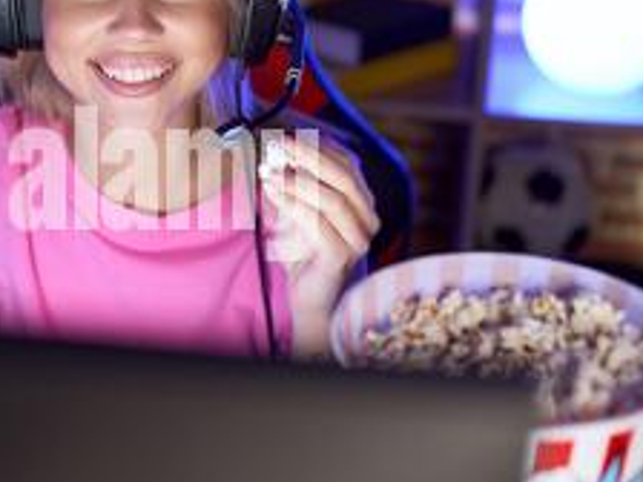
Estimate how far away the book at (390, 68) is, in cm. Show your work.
Edge pixels: (343, 90), (458, 51)
Real size ≈ 20.0 cm
Size in pixels = √((458 - 343)² + (90 - 51)²) = 121 px
Focal length ≈ 1380 px
Depth = focal length × real size / size in pixels = 1380 × 20.0 / 121 = 228.1 cm
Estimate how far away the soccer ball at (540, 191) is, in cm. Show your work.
Edge pixels: (477, 198), (593, 198)
Real size ≈ 19.7 cm
Size in pixels = 593 - 477 = 116 px
Depth = focal length × real size / size in pixels = 1380 × 19.7 / 116 = 234.4 cm
